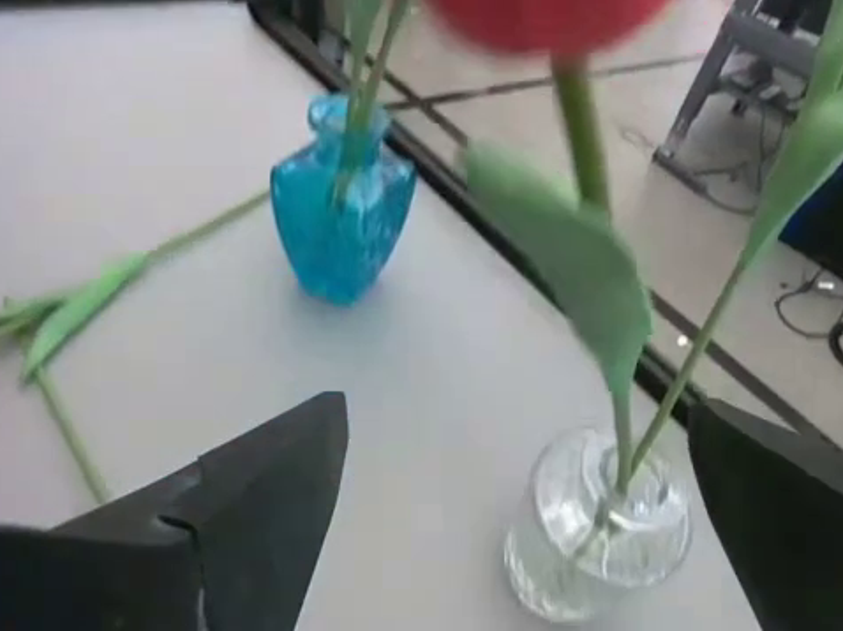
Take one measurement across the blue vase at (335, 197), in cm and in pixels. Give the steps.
Actual span ≈ 8.2 cm
Edge pixels: (271, 172), (402, 224)
Apparent span = sqrt((402 - 271)^2 + (224 - 172)^2) = 141 px
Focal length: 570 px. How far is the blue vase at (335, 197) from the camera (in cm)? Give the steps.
Depth = focal length * actual span / apparent span = 570 * 8.2 / 141 = 33.1 cm
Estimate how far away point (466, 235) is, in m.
0.46
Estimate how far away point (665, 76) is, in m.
3.02
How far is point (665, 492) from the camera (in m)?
0.23
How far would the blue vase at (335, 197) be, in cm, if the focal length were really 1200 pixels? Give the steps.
Depth = focal length * actual span / apparent span = 1200 * 8.2 / 141 = 69.8 cm
